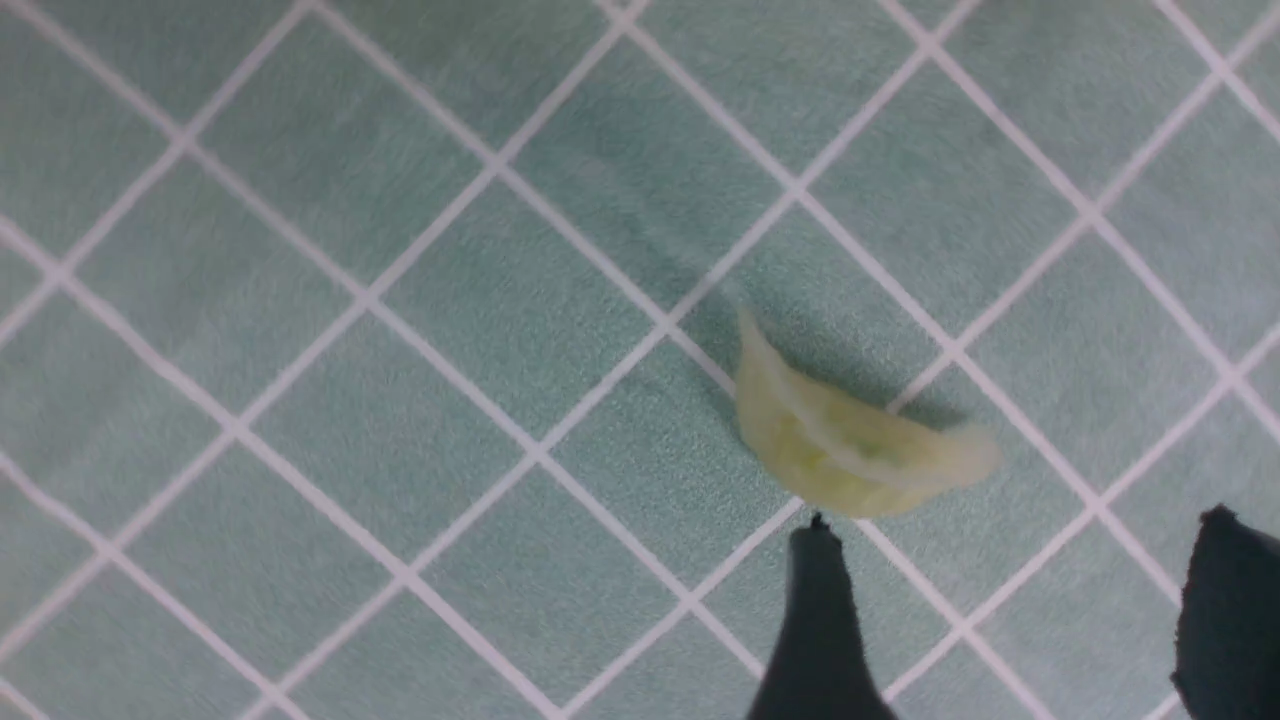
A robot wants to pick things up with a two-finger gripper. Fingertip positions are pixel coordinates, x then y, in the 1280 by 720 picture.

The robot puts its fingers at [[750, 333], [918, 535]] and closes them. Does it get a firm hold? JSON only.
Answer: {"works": false, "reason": "slips"}

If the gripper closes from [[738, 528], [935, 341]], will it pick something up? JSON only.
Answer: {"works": true}

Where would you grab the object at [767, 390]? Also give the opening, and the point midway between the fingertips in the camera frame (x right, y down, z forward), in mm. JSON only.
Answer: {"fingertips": [[771, 539], [893, 349]], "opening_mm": 48, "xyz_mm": [36, 14, 191]}

